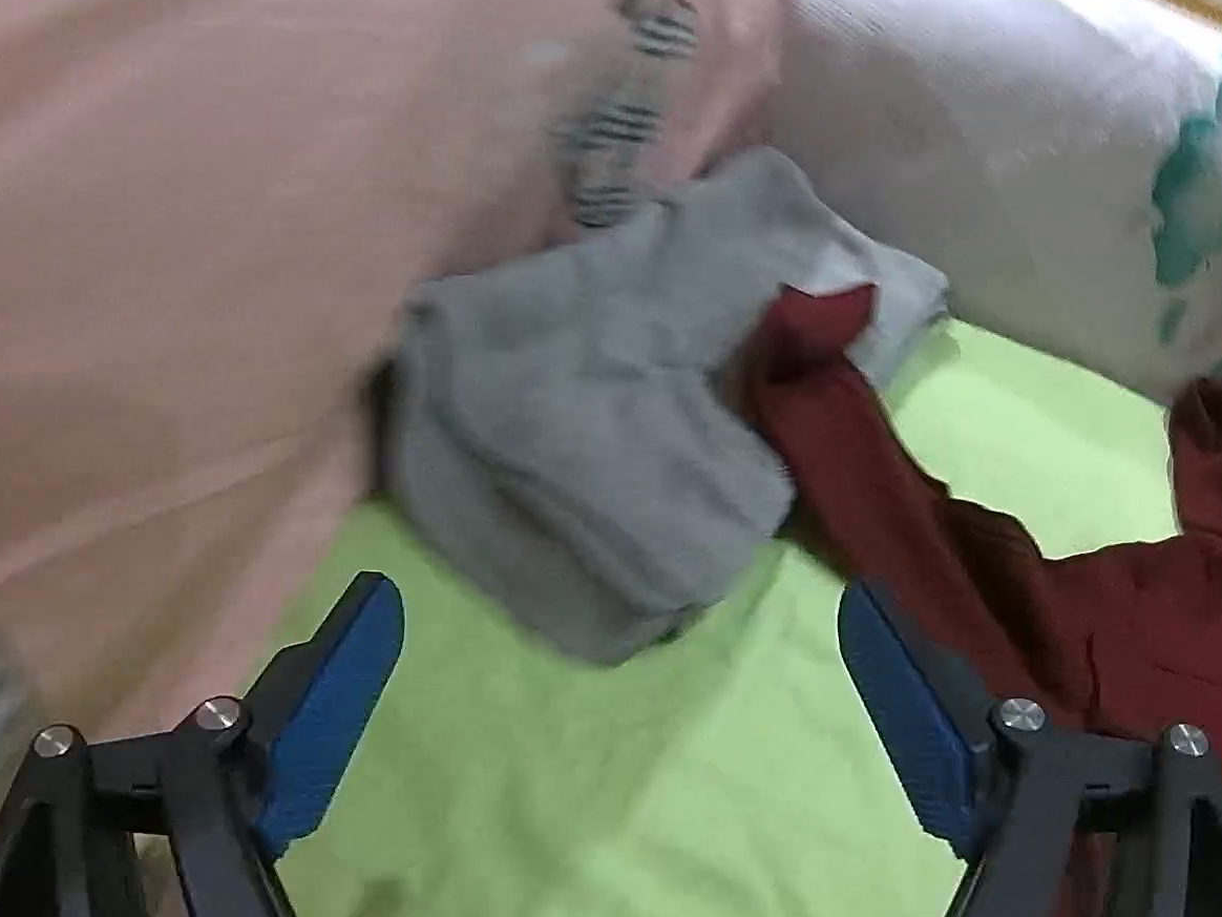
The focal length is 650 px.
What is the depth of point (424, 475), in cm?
34.9
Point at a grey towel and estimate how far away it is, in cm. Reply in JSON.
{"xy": [571, 455], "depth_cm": 34.8}
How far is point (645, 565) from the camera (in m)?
0.306
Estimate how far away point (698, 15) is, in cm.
46.8
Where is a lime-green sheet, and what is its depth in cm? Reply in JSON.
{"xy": [682, 839], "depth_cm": 22.5}
